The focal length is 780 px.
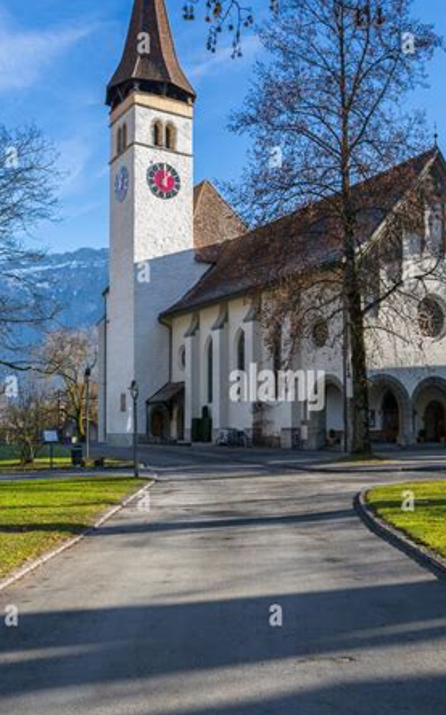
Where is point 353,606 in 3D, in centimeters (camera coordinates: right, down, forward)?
(126, 241, 734)

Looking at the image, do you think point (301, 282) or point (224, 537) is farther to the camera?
point (301, 282)

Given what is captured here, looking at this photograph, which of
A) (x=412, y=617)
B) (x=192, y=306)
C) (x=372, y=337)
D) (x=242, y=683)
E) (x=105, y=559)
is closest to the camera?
(x=242, y=683)

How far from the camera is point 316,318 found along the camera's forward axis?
2961 centimetres

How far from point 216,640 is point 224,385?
4233cm

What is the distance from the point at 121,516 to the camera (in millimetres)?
15547

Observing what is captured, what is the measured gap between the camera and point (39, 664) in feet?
19.3

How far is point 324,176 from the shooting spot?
28.5 metres

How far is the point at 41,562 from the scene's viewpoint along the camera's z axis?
10.3 m

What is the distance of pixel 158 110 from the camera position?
5969 centimetres

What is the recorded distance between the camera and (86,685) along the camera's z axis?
5324mm

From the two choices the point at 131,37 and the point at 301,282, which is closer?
the point at 301,282

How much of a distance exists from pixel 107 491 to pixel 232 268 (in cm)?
3466

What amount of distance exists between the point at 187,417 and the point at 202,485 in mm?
31763

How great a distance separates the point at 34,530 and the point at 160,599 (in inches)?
227

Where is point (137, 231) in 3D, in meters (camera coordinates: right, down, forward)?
(-6.19, -9.19, 59.06)

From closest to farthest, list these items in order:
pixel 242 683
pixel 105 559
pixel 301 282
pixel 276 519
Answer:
pixel 242 683 → pixel 105 559 → pixel 276 519 → pixel 301 282

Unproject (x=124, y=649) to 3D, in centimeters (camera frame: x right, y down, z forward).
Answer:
(-79, 233, 612)

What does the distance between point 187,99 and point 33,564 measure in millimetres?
55557

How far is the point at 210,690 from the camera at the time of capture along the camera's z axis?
5.06m

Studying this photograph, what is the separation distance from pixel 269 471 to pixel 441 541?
54.4 ft

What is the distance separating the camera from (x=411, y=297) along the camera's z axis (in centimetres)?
2927

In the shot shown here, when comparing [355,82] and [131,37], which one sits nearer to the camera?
[355,82]
